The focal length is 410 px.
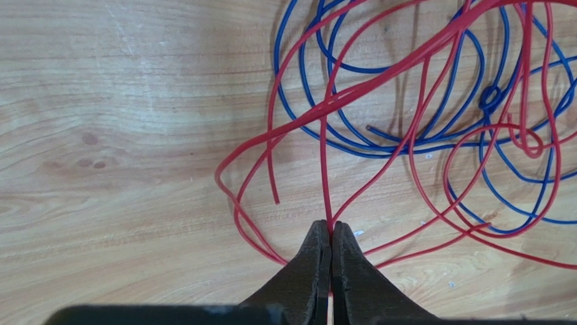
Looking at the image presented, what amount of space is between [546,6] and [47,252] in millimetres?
240

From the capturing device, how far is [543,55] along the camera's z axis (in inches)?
6.86

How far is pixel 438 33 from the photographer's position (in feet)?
0.498

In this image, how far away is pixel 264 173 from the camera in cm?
18.3

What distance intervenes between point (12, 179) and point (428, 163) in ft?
0.582

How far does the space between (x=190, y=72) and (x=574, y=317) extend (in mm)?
309

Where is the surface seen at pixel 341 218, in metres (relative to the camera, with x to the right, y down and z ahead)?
(0.027, 0.028, 0.200)

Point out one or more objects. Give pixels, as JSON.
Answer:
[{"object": "red cable", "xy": [326, 178]}]

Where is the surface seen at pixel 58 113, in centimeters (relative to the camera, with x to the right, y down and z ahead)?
(-8.4, -1.8, 16.0)

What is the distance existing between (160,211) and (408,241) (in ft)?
0.414

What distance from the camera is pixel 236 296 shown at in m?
0.213

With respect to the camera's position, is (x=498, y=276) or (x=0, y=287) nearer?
(x=0, y=287)

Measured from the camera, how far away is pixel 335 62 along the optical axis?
162 millimetres

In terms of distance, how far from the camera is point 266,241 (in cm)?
19.9

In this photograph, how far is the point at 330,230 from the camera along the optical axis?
134 mm

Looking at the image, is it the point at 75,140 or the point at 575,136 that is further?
the point at 575,136

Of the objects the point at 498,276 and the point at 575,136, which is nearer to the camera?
the point at 575,136

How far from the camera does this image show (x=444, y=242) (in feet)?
0.713
